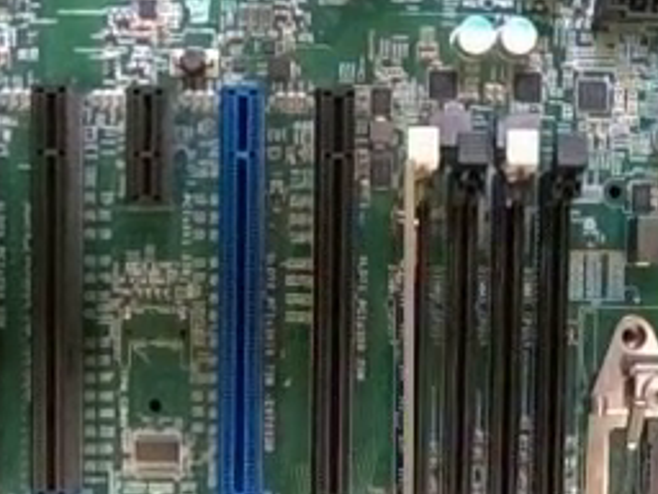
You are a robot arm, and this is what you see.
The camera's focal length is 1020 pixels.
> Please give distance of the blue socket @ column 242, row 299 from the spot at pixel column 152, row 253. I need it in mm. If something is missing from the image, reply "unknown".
23 millimetres.
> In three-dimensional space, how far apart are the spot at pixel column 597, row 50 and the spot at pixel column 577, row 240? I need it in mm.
42 millimetres.
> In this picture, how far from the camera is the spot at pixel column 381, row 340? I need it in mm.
225 millimetres.
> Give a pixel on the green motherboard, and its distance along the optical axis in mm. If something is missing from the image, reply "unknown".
column 150, row 405, 224 millimetres
